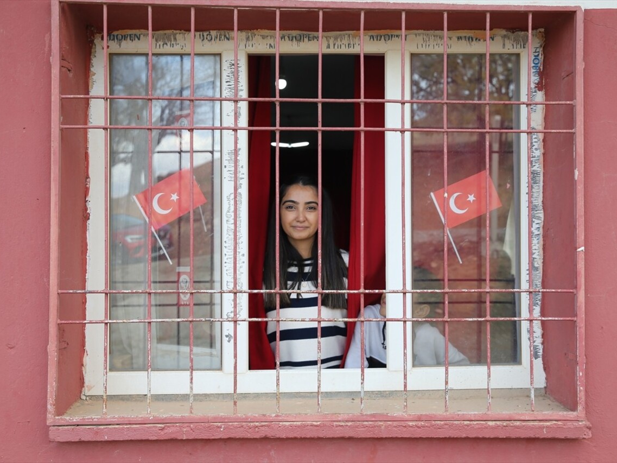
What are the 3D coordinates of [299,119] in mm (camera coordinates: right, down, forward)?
(-81, -1048, 5728)

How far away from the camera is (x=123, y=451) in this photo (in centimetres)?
235

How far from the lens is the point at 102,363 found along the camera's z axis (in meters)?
2.60

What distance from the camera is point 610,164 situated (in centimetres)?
241

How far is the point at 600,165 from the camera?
94.9 inches

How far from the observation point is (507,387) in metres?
2.65

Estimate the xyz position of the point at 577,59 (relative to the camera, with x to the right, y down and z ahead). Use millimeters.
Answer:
(1040, -665, 2358)

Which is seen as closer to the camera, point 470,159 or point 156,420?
point 156,420

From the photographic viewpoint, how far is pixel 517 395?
2.60 meters

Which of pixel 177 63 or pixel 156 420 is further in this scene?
pixel 177 63

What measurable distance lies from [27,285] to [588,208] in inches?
86.8

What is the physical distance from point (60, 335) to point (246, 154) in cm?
104

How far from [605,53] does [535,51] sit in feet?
0.99

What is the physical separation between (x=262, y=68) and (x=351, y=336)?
1.40 metres

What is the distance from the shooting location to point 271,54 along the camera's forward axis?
270 centimetres

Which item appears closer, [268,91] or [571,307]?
[571,307]

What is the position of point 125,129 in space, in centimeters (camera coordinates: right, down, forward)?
(-79, -44, 266)

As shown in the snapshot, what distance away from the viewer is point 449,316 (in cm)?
275

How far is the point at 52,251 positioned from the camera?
7.58 feet

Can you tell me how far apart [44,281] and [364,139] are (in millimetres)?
1571

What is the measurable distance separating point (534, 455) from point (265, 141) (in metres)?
1.84
